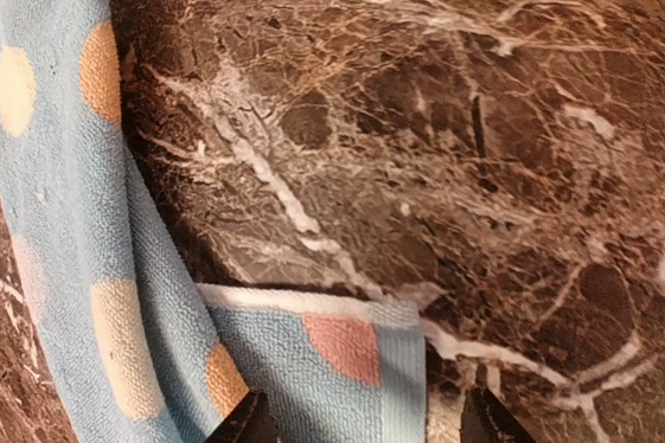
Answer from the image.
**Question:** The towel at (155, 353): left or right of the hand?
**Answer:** Left.

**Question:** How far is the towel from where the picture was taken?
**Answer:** 11.1 cm.

